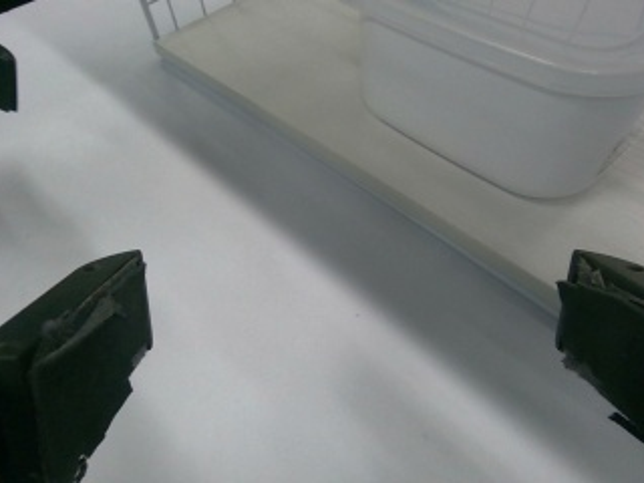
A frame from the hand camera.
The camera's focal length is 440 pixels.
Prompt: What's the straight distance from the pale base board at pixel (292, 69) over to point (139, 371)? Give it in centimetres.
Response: 18.0 cm

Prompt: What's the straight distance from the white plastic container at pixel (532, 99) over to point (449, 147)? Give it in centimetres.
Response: 4.8 cm

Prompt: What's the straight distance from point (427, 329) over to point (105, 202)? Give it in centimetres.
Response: 16.8 cm

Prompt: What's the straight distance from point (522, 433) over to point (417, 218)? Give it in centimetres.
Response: 8.9 cm

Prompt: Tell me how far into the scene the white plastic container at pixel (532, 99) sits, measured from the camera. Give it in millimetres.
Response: 144 mm

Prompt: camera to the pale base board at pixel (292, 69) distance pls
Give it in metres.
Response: 0.252 m

